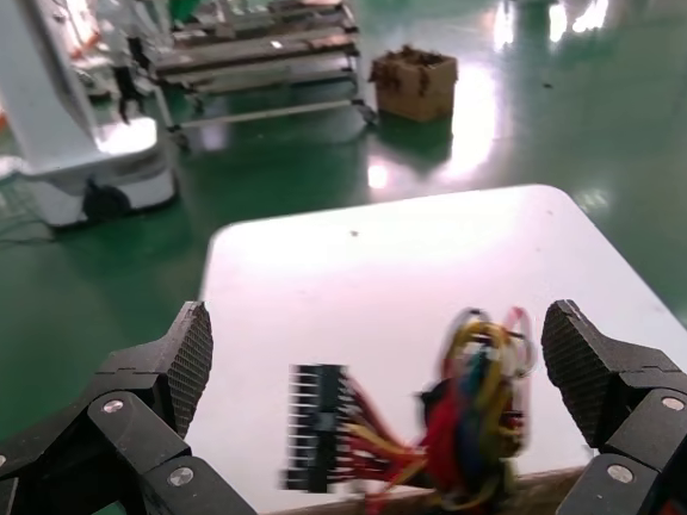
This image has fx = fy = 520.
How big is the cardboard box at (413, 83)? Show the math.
Physical span ≈ 47.6 cm
Edges: (371, 77), (454, 90)
Span in pixels = √((454 − 371)² + (90 − 77)²) = 84 px
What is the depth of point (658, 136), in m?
2.42
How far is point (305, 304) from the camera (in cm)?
70.1
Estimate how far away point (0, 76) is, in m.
1.93
